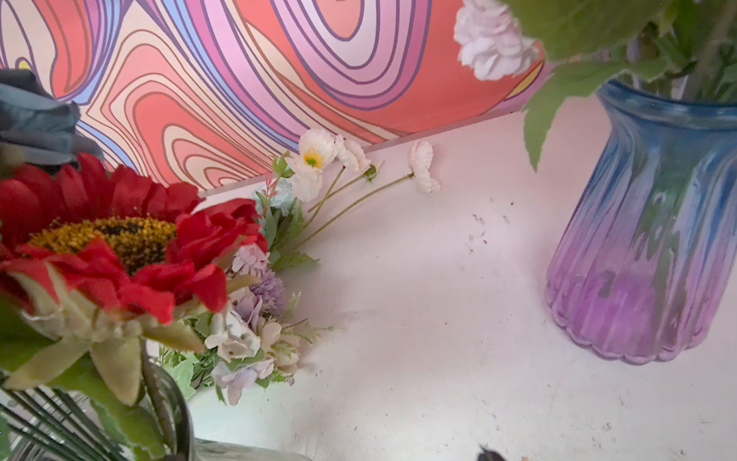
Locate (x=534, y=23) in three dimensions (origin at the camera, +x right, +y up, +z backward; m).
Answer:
(0.054, 0.064, -0.137)

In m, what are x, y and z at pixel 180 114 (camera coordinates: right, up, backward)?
(-0.280, 0.161, -0.552)

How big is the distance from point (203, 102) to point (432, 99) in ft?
1.063

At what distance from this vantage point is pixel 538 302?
358 millimetres

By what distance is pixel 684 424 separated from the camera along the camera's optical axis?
11.04 inches

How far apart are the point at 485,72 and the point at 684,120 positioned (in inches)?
3.23

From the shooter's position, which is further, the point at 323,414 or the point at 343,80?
the point at 343,80

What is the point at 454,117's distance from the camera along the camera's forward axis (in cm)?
57.0

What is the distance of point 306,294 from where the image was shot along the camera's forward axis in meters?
0.429

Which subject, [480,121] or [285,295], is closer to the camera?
[285,295]

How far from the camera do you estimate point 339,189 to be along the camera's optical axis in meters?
0.519

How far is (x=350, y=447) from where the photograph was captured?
1.044 ft

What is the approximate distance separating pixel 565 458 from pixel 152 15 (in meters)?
0.602

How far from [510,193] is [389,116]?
209mm

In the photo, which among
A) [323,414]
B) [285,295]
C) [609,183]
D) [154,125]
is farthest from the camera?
[154,125]

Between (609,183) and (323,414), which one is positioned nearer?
(609,183)

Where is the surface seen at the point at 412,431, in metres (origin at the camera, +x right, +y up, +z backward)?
(0.035, -0.157, -0.315)

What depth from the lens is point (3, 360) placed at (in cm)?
9.1

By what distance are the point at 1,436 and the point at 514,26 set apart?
200mm

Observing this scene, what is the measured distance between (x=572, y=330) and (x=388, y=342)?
0.503ft

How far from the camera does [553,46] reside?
5.52 inches

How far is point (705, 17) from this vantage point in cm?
15.0

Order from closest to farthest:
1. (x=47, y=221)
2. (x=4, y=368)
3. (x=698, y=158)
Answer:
1. (x=4, y=368)
2. (x=47, y=221)
3. (x=698, y=158)
